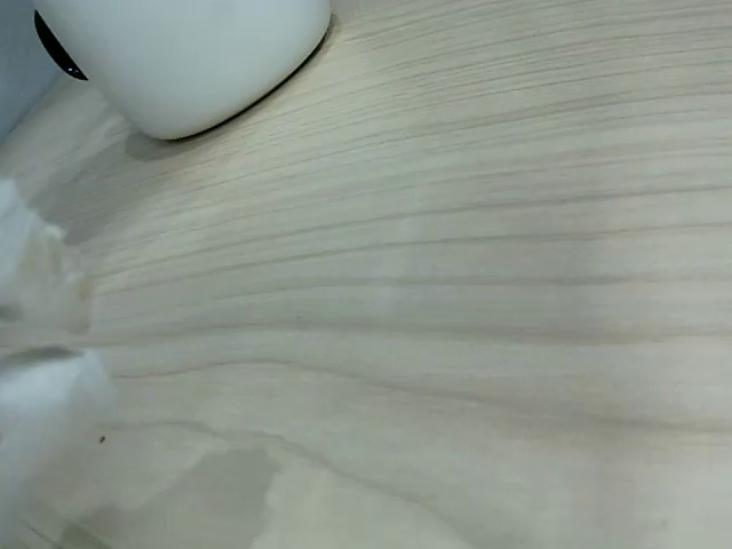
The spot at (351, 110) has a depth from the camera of 0.161 m.
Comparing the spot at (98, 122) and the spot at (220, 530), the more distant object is the spot at (98, 122).
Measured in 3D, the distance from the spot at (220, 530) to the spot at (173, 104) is 0.131 m.
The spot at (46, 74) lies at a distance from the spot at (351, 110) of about 0.466 m.
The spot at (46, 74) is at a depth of 0.489 m.
